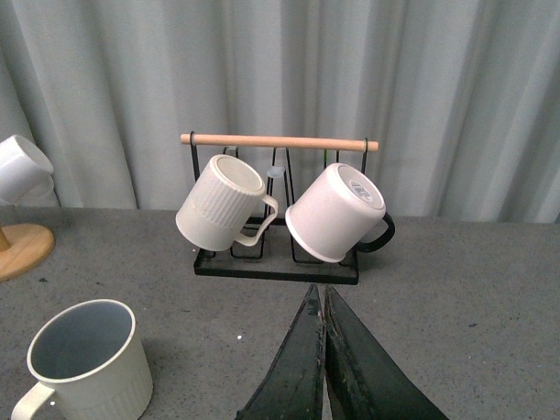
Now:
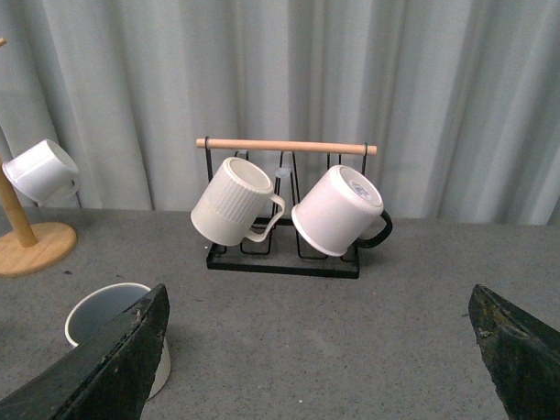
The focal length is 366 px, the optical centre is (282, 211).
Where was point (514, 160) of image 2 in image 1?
[522, 155]
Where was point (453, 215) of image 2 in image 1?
[456, 213]
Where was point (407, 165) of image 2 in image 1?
[408, 160]
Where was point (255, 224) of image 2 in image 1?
[247, 224]
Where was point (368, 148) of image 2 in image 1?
[369, 144]
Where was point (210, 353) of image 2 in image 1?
[196, 372]
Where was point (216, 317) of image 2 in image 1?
[204, 330]
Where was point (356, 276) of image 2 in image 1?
[356, 282]
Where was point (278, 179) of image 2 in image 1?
[270, 179]
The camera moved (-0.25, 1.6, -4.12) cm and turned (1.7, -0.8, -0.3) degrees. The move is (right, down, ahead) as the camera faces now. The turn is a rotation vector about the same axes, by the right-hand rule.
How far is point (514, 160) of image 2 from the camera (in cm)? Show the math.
In image 1: (522, 155)
Lens distortion: small
With the camera's turn undone = (522, 155) rotated by (-1.7, 0.8, 0.3) degrees = (529, 167)
Shift in x = 529 - 514 = 15 px
Pixels from centre = 529 - 282 = 247 px
Depth = (focal length × move right - pixels from centre × move ahead) / shift = (366 × (-0.25) - 247 × (-4.12)) / 15 = (-91.5 - (-1017.64)) / 15 = 926.14 / 15 = 61.7 cm
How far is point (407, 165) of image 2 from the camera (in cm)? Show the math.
In image 1: (408, 160)
Lens distortion: small
With the camera's turn undone = (408, 160) rotated by (-1.7, 0.8, 0.3) degrees = (414, 171)
Shift in x = 414 - 407 = 7 px, too small to triangulate
Depth ≈ 65.8 cm
